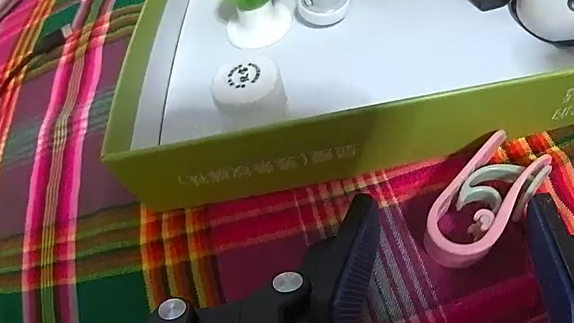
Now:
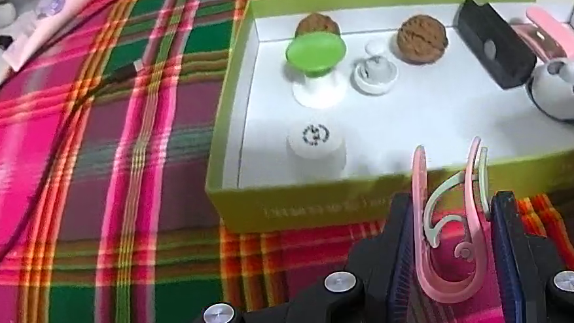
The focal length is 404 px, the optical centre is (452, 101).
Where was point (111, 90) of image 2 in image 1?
[40, 63]
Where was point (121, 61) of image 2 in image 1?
[50, 30]
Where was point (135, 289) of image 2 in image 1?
[58, 291]
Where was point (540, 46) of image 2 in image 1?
out of view
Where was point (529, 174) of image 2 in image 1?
[524, 105]
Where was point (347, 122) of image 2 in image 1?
[289, 60]
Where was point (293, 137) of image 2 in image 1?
[217, 82]
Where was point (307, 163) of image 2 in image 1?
[233, 112]
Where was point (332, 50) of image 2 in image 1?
out of view
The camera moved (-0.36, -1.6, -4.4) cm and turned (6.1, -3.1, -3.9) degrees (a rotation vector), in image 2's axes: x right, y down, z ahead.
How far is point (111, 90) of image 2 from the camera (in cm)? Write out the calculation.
Match in image 1: (40, 63)
Lens distortion: too large to triangulate
Estimated depth ≈ 20.5 cm
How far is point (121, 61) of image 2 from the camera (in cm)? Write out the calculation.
Match in image 1: (50, 30)
Lens distortion: too large to triangulate
Estimated depth ≈ 22.5 cm
